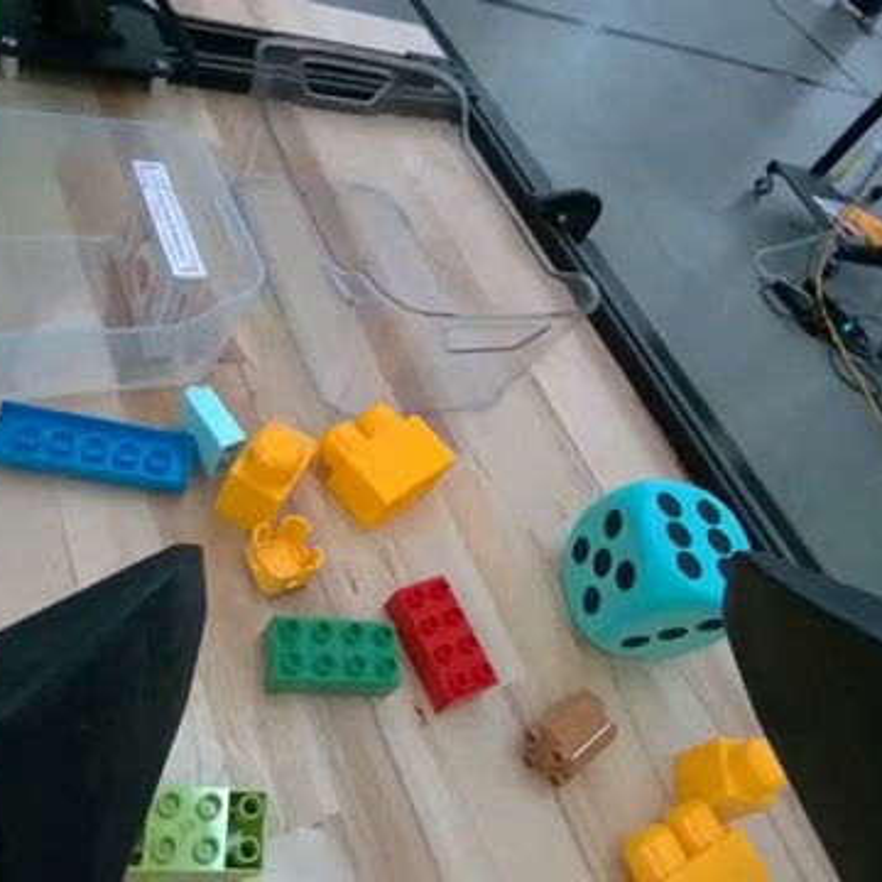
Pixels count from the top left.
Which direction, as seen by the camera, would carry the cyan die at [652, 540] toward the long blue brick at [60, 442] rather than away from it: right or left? left
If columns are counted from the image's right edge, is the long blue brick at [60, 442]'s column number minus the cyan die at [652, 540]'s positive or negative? positive
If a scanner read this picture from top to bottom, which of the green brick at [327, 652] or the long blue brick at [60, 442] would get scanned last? the green brick
